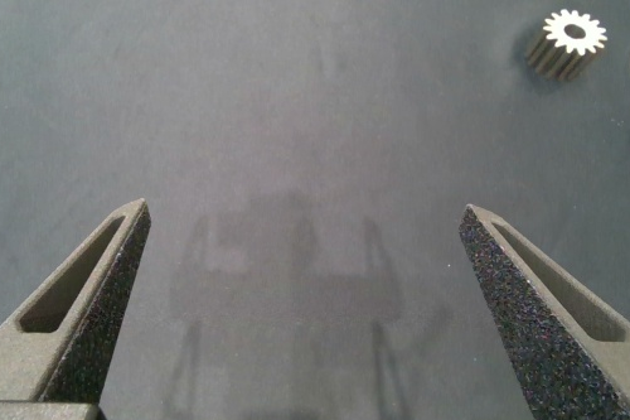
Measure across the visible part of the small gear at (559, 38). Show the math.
Physical span ≈ 3.9 cm
Endpoints: (545, 25), (586, 64)
Apparent span = sqrt((586 - 545)^2 + (64 - 25)^2) = 57 px
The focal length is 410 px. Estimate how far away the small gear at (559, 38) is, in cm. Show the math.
Distance = focal length * physical span / apparent span = 410 * 3.9 / 57 = 28.1 cm
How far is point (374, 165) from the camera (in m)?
0.272
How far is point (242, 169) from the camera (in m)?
0.272
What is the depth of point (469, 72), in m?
0.303
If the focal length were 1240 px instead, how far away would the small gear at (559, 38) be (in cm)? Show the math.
Distance = focal length * physical span / apparent span = 1240 * 3.9 / 57 = 84.8 cm
